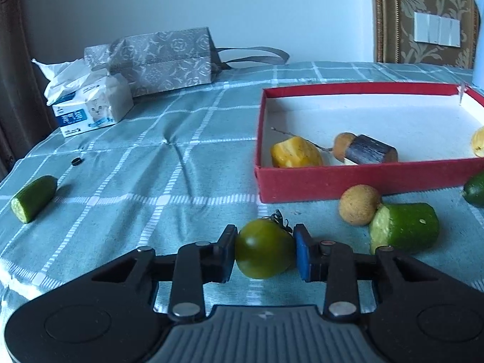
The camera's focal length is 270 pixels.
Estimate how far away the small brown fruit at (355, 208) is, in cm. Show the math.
Real size ≈ 2.9 cm
Edge pixels: (348, 223), (369, 185)
Size in pixels = √((369 − 348)² + (223 − 185)²) = 43 px
Distance = focal length × real size / size in pixels = 270 × 2.9 / 43 = 18.2 cm
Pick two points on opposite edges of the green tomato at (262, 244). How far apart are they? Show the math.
Real size ≈ 3.2 cm
Edge pixels: (253, 219), (275, 275)
Size in pixels = √((275 − 253)² + (275 − 219)²) = 60 px
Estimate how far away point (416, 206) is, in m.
0.147
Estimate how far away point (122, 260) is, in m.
0.084
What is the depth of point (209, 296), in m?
0.143
